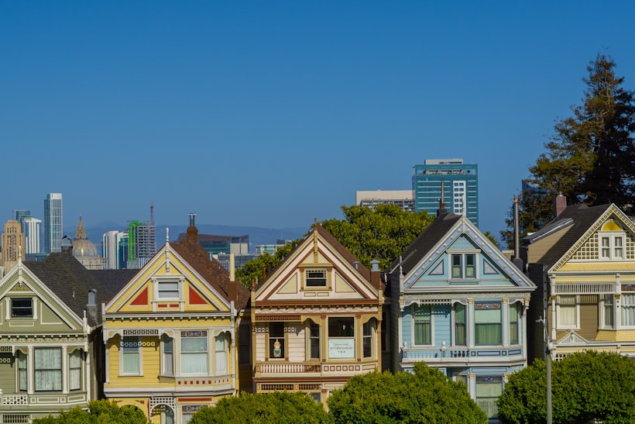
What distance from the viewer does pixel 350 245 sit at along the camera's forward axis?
70.1m

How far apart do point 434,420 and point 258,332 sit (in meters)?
9.39

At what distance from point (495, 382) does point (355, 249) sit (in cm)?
2551

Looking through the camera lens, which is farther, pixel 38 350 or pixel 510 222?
pixel 510 222

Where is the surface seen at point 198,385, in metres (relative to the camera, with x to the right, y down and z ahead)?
(-5.04, 7.35, 45.09)

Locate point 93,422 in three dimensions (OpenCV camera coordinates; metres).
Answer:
(-8.44, 7.90, 40.04)

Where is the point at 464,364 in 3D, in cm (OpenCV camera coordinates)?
(624, 648, 4526)

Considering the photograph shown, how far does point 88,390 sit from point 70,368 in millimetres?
1254

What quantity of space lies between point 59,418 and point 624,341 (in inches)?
942

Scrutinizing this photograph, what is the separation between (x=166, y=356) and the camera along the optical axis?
149 feet

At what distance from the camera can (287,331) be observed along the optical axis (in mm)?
46521

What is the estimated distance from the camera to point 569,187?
7001 cm

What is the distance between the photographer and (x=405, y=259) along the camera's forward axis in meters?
50.1

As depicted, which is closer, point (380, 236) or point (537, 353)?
point (537, 353)

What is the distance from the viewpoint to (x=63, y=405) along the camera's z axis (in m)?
44.9

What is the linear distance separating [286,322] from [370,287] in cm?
396

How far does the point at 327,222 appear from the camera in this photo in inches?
2803

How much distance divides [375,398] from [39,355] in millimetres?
14752

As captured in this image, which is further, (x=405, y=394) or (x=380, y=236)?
(x=380, y=236)

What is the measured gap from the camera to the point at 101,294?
5087 cm

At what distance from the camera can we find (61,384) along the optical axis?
4525 cm
